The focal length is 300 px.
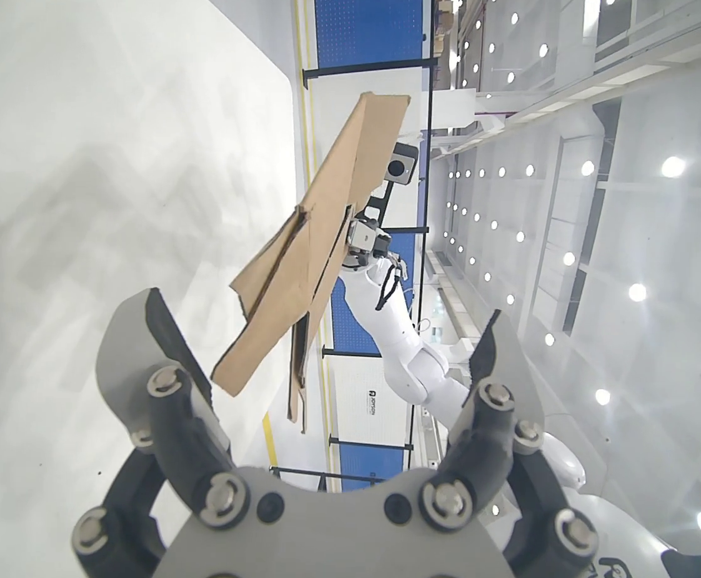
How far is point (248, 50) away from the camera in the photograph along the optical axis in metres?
0.40

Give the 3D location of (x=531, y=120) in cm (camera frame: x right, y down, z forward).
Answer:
(282.5, -263.4, 468.2)

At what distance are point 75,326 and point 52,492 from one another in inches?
4.19

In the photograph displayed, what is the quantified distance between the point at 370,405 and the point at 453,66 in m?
5.85

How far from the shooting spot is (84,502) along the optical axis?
185 millimetres

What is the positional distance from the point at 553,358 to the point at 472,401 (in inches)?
213.29

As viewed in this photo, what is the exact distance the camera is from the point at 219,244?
0.36 metres

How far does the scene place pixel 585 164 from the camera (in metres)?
3.88

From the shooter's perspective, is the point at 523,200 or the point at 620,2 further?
the point at 523,200

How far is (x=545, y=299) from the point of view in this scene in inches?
184.59

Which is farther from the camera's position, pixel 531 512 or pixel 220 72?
pixel 220 72

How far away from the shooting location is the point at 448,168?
21.212 ft

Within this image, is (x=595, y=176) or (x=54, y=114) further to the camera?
(x=595, y=176)

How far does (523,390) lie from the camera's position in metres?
0.09

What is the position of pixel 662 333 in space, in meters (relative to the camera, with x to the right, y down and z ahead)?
(3.234, 0.453, 2.987)

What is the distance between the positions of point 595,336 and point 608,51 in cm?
326.1

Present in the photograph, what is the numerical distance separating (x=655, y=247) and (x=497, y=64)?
12.789 feet

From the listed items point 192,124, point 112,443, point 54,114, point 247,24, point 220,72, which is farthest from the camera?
point 247,24

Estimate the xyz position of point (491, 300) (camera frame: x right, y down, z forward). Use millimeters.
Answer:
(2816, 237, 6048)

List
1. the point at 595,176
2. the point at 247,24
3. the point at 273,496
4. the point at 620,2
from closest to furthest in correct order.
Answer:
the point at 273,496
the point at 247,24
the point at 620,2
the point at 595,176

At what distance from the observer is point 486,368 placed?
0.317ft

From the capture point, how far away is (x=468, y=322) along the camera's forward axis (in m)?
6.35

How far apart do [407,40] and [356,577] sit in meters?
3.34
